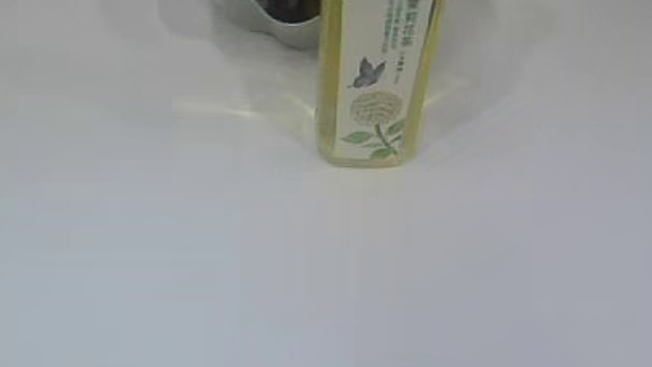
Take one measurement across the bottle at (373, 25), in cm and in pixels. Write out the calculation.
Physical size ~ 6.2 cm
Edge pixels: (320, 21), (439, 32)
Size in the image = sqrt((439 - 320)**2 + (32 - 21)**2) = 120 px
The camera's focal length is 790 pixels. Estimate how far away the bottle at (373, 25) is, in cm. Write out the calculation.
Distance = focal length * physical size / size in the image = 790 * 6.2 / 120 = 40.8 cm
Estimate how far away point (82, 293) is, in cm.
43.6
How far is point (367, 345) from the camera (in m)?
0.41
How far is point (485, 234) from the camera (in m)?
0.45
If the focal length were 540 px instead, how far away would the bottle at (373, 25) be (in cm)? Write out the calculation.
Distance = focal length * physical size / size in the image = 540 * 6.2 / 120 = 27.9 cm
